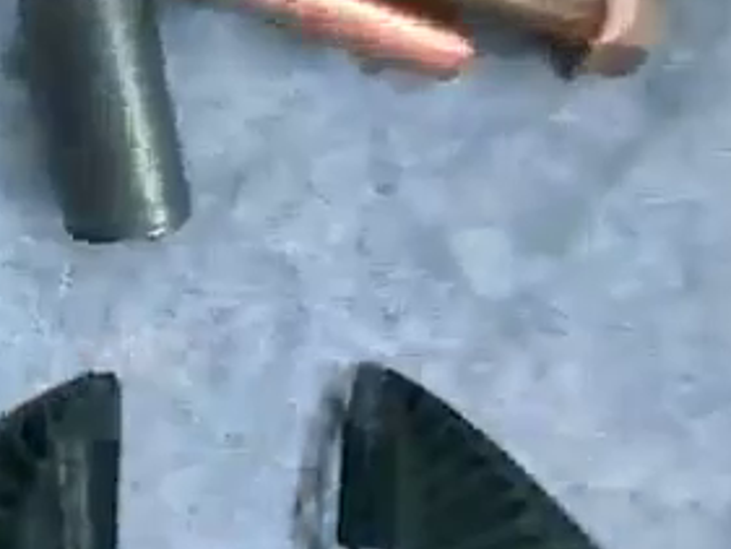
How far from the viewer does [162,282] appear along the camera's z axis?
0.185 metres

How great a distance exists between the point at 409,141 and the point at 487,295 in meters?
0.029

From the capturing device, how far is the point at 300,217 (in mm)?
186

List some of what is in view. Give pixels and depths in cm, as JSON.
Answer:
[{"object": "loose sleeve", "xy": [105, 105], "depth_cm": 16.4}]

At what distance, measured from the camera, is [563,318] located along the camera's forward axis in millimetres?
199

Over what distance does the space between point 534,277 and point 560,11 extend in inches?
1.84

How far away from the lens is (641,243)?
0.196 meters

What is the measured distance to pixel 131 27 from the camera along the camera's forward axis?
0.533ft

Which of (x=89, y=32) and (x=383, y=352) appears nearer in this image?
(x=89, y=32)

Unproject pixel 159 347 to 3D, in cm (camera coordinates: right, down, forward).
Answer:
(-3.3, 1.2, 18.8)

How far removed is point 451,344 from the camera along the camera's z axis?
0.648 ft

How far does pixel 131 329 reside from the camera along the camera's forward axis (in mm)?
186

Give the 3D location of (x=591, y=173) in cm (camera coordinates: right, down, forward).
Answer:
(3.5, -1.6, 19.1)

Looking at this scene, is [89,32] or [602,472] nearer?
[89,32]

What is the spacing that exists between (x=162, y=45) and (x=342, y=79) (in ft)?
0.092

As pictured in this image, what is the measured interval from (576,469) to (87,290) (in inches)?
3.43

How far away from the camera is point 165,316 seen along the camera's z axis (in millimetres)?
186
